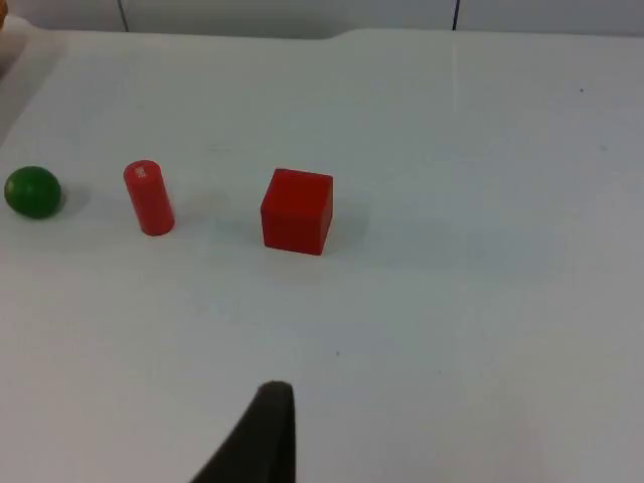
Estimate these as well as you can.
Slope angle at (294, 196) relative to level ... 2 degrees
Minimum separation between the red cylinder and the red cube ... 8.1 centimetres
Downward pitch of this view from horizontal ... 48 degrees
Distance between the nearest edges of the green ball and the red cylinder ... 7.2 centimetres
